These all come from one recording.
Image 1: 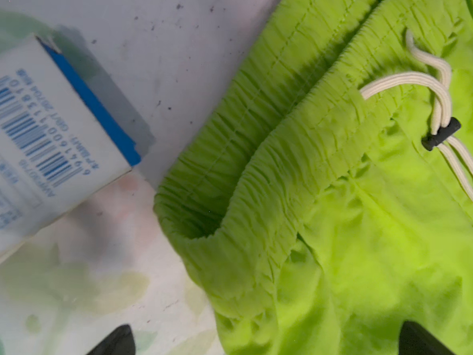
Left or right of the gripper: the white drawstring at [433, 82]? Right.
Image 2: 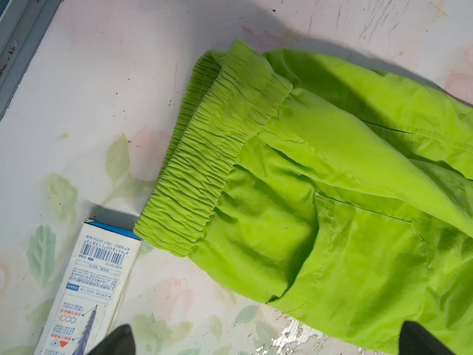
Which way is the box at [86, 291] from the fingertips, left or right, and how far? 15.2 centimetres to the left.
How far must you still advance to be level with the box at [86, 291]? 10.6 centimetres.
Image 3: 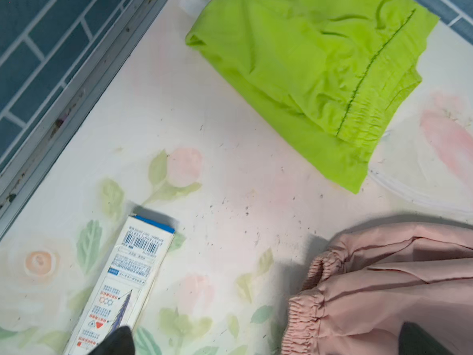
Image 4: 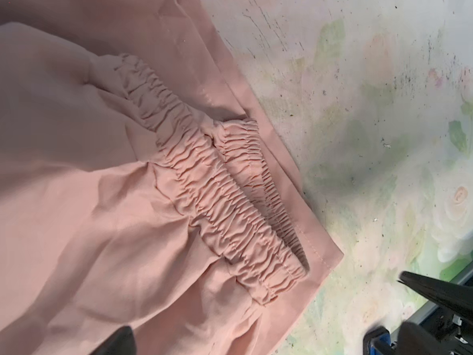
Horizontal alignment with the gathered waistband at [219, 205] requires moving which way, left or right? Left.
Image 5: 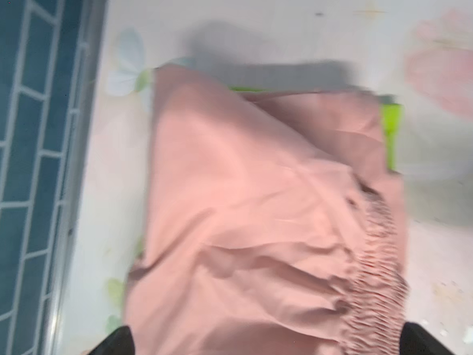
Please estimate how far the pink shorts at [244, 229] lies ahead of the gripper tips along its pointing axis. 15.3 centimetres.
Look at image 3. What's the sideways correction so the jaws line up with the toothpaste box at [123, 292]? 13.5 centimetres to the left.
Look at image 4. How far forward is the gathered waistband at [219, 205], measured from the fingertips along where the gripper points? 9.8 centimetres.
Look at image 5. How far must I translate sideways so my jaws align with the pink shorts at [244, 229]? 1.9 centimetres to the left.
